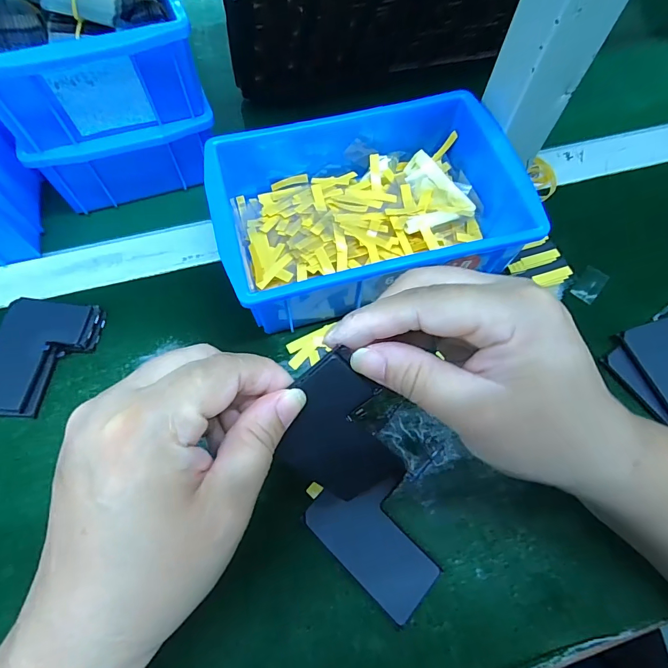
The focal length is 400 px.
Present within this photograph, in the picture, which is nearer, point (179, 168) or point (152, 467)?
point (152, 467)

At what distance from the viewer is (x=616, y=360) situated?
0.905ft

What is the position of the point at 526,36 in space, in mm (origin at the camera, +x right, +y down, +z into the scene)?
(115, -177, 239)

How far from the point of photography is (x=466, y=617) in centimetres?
21.5

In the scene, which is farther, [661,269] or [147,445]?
[661,269]

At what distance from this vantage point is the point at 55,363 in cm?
26.7

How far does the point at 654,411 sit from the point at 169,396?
29.6cm

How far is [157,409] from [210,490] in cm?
3.2

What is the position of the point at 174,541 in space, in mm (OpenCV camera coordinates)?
(-47, 62, 119)

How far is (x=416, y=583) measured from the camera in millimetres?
218

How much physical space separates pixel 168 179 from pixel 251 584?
296 mm

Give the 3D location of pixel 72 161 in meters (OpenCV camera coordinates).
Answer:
(-0.183, -0.121, 0.282)

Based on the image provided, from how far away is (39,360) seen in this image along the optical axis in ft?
0.86

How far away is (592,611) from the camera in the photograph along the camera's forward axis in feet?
0.71

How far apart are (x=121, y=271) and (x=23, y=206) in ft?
0.28

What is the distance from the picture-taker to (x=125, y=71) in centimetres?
24.9

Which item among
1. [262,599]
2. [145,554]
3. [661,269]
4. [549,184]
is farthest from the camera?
[549,184]

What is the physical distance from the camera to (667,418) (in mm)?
260

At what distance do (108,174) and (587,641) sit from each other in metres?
0.42

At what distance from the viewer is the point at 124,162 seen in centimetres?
30.2

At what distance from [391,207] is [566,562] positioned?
254 mm

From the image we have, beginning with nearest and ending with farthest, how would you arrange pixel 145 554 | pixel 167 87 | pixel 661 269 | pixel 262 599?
pixel 145 554 → pixel 262 599 → pixel 167 87 → pixel 661 269

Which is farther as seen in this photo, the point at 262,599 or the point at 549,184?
the point at 549,184
